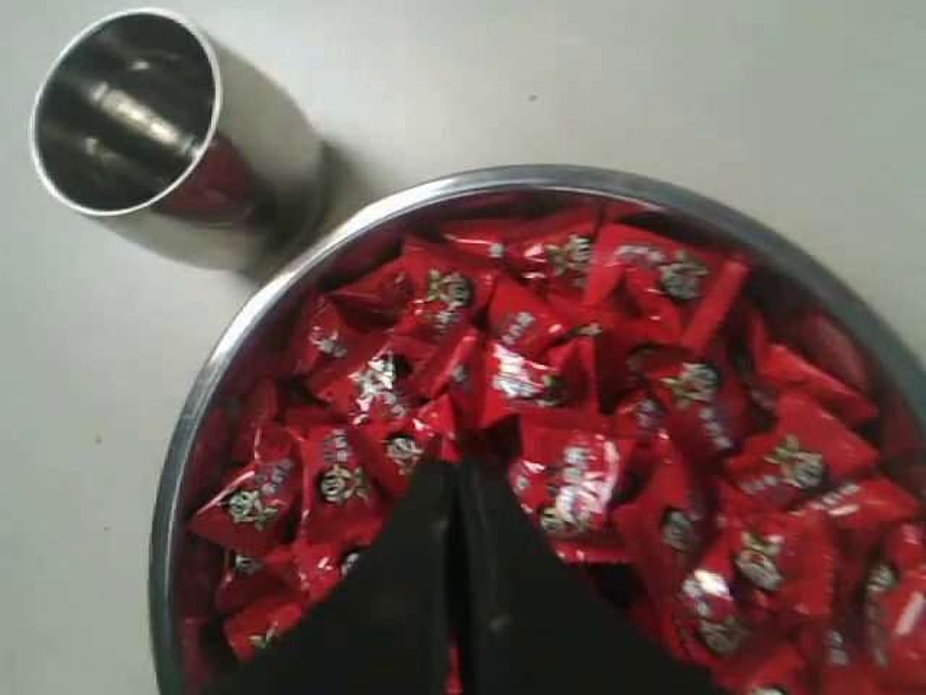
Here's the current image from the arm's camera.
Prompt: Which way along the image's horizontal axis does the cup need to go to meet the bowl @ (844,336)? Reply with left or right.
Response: right

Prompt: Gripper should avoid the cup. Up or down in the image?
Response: down

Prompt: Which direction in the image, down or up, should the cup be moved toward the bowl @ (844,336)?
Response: down

